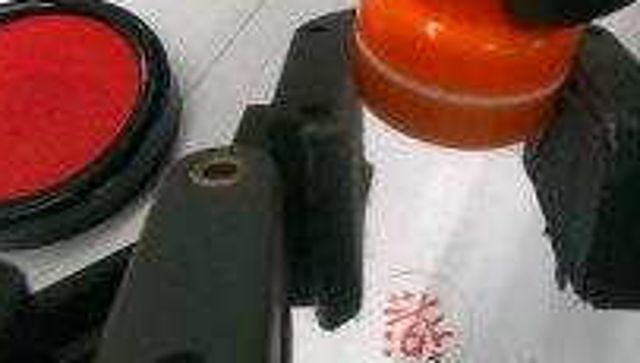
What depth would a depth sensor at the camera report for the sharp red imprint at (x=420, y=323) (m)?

0.15 m

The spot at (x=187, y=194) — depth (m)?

0.07 m

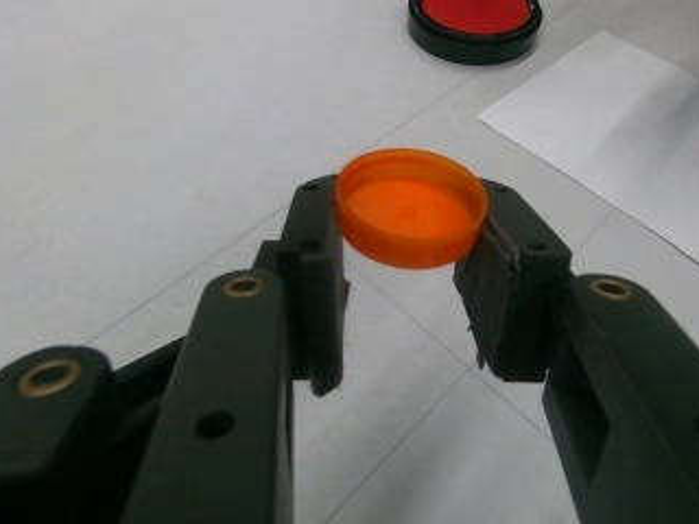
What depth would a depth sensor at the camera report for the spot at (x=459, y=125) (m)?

0.21 m

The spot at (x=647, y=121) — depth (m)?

0.21 m

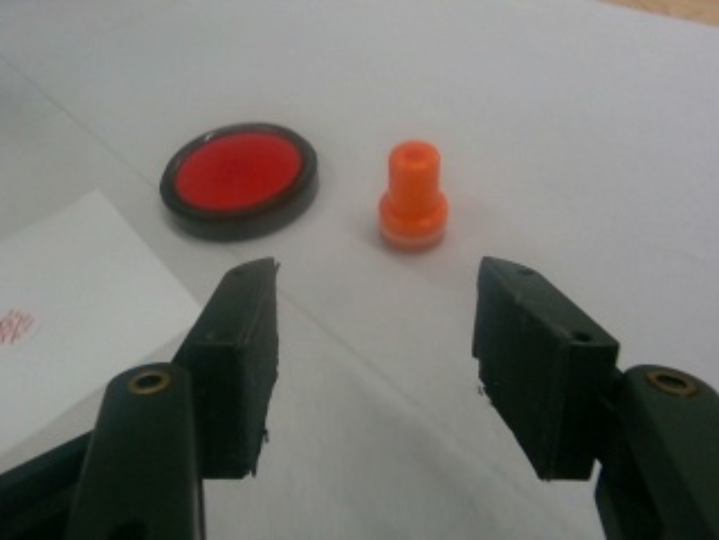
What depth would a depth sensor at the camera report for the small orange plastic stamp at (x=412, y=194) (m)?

0.17 m

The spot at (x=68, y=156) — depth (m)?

0.25 m

